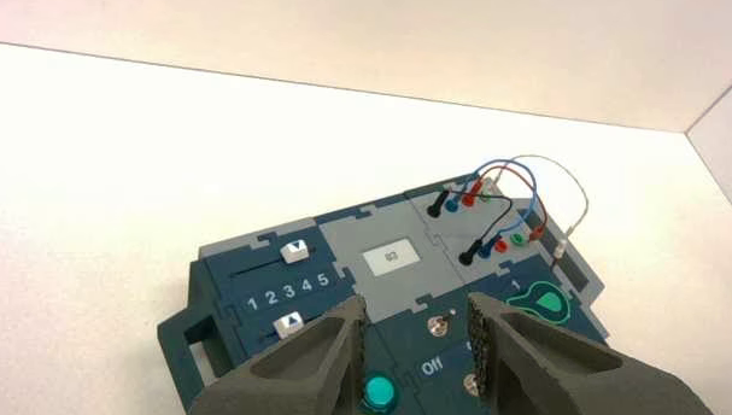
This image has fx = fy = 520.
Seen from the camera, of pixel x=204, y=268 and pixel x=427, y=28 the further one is pixel x=427, y=28.
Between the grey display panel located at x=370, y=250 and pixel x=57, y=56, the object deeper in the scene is pixel x=57, y=56.
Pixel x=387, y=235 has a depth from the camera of 18.5 in.
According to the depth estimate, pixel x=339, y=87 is 27.7 in from the camera.
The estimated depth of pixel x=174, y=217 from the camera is 20.3 in.
